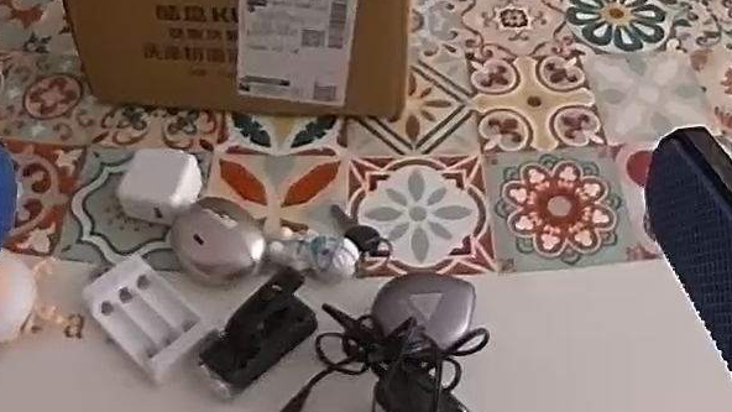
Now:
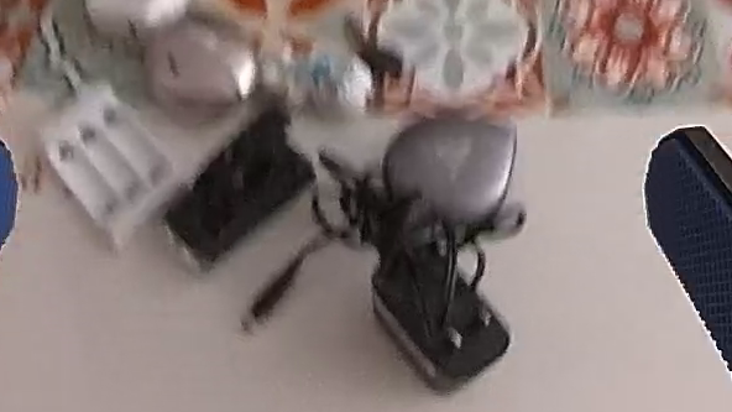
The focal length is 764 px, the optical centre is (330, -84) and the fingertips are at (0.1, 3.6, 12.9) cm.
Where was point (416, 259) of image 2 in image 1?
[409, 369]
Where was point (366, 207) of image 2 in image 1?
[364, 339]
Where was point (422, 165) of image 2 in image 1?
[404, 310]
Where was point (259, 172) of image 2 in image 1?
[276, 319]
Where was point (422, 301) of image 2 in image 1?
[415, 399]
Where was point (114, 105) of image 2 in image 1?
[146, 272]
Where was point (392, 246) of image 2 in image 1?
[391, 362]
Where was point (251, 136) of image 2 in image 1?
[267, 294]
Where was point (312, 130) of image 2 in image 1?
[314, 289]
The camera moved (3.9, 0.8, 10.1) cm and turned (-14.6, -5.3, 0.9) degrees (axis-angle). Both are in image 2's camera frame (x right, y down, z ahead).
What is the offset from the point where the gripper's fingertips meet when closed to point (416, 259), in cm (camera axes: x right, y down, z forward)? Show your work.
Same point in image 1: (409, 369)
Lens distortion: too large to triangulate
Depth by eye ~ 24.7 cm
Right of the camera ~ 3.0 cm
Down from the camera ~ 12.0 cm
Offset = (right, down, depth) - fingertips = (3.0, 12.0, 24.7) - (0.1, 3.6, 12.9) = (2.9, 8.4, 11.8) cm
Is that point where the fingertips would close? no
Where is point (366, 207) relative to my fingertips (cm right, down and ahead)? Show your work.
Same point in image 1: (364, 339)
Lens distortion: too large to triangulate
Depth by eye ~ 28.6 cm
Right of the camera ~ 1.4 cm
Down from the camera ~ 11.4 cm
Offset = (right, down, depth) - fingertips = (1.4, 11.4, 28.6) - (0.1, 3.6, 12.9) = (1.3, 7.8, 15.7) cm
Is that point where the fingertips would close? no
